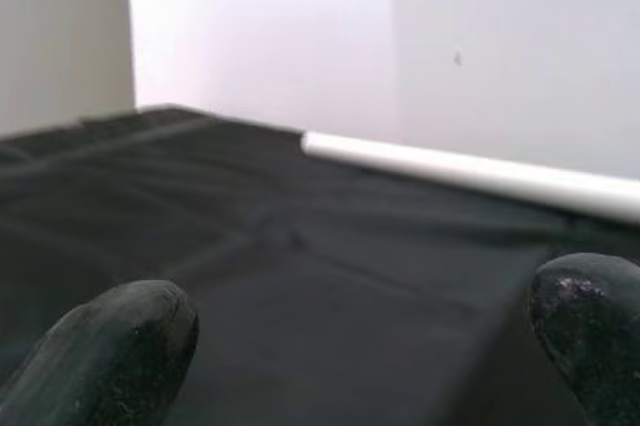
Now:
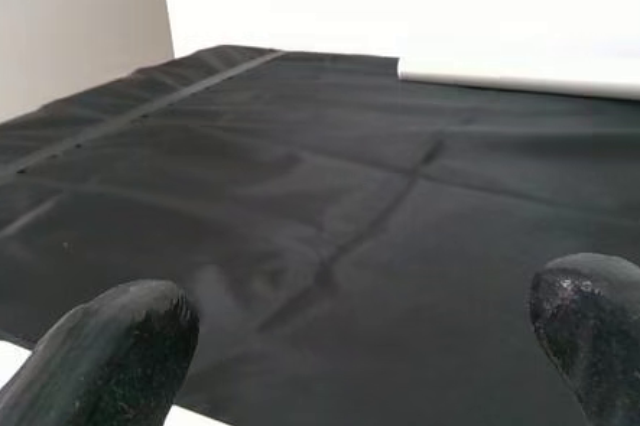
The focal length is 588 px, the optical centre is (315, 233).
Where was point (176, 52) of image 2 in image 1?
[132, 106]
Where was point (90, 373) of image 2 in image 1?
on the gripper
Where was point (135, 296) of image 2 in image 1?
on the gripper
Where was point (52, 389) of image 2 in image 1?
on the gripper
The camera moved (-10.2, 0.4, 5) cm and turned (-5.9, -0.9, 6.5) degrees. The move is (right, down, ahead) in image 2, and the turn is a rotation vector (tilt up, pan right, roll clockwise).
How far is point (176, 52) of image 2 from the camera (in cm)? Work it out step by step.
Same point in image 1: (132, 106)
Lens distortion: small
With the camera's turn undone = (132, 106) rotated by (5.9, 0.9, -6.5) degrees = (120, 64)
Disparity in x = 120 - 176 = -56 px
Pixels from centre = 120 - 315 = -195 px
Depth = (focal length * move right - pixels from centre * move ahead) / disparity = (588 * (-10.2) - (-195) * 5) / (-56) = (-5997.6 - (-975)) / (-56) = -5022.6 / (-56) = 89.7 cm
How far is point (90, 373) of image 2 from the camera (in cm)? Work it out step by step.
Same point in image 1: it moves with the camera, so can't triangulate
Estimated depth ≈ 6.8 cm
